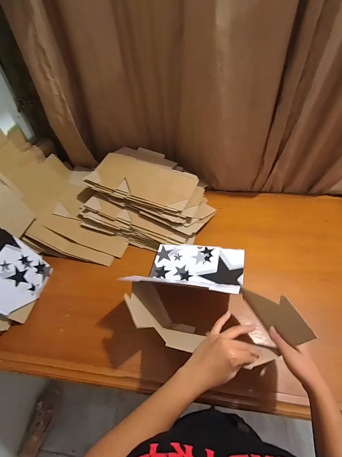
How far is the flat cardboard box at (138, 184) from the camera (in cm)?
85.5
